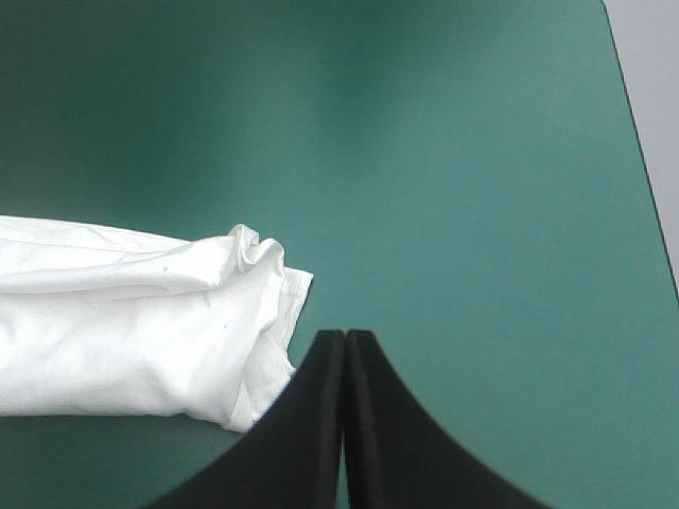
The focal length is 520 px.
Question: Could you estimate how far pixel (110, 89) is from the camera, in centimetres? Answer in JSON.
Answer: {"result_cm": 51.9}

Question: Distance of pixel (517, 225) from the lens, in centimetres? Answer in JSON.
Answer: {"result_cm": 46.1}

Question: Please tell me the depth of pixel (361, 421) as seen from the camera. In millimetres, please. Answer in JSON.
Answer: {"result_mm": 83}

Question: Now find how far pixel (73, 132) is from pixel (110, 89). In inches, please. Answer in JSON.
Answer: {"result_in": 2.3}

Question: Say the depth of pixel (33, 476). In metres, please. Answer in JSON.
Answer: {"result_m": 0.360}

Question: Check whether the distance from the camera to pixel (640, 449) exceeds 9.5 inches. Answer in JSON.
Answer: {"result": true}

